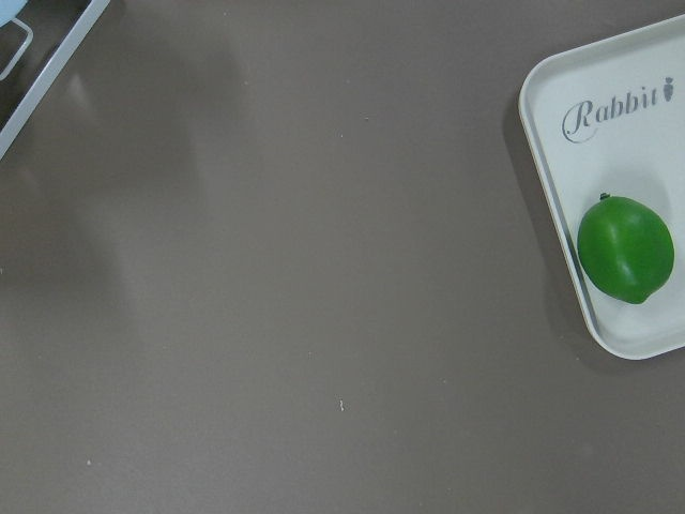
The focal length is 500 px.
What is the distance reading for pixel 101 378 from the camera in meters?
0.360

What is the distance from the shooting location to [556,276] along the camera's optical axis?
0.358 metres

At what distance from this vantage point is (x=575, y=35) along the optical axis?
358 millimetres

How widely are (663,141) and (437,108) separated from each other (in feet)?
0.538

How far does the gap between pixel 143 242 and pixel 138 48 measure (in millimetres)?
140

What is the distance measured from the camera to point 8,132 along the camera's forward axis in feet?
1.165

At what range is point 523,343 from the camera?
359 mm

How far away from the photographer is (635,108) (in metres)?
0.356

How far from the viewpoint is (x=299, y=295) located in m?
0.359

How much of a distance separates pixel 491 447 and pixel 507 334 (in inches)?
3.23

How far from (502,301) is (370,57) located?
0.200 metres

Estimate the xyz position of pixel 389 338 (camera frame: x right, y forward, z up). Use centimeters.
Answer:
(3.3, 35.9, -5.7)

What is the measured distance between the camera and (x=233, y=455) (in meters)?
0.360

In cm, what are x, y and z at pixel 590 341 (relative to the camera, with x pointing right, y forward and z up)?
(17.8, 35.8, -5.8)

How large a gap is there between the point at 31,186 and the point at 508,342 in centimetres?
36.3

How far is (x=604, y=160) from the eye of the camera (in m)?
0.356

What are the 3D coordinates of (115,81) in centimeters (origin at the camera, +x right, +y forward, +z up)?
(-16.5, 35.9, 12.9)

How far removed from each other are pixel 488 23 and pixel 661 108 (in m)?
0.139
